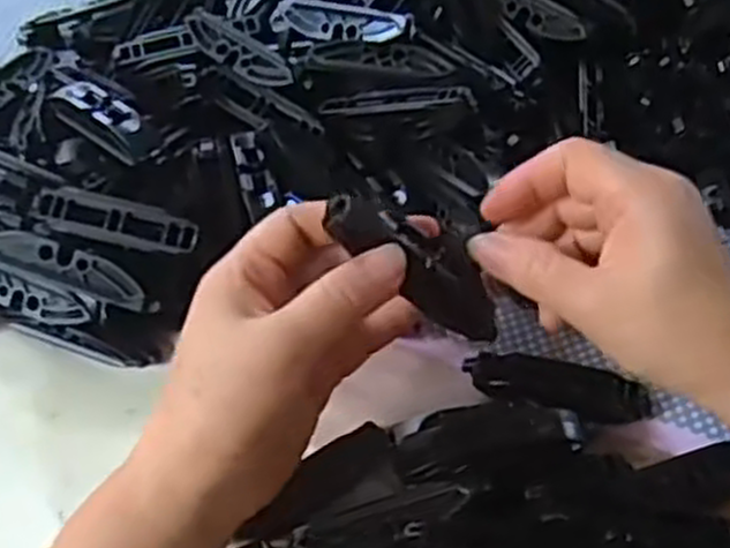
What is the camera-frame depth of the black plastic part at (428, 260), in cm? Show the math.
Edge pixels: (331, 198), (495, 338)
Physical size across the view: about 8.0 cm
Size in the image = sqrt((495 - 331)^2 + (338 - 198)^2) = 216 px
Focal length: about 920 px
Distance = focal length * physical size / size in the image = 920 * 8.0 / 216 = 34.1 cm
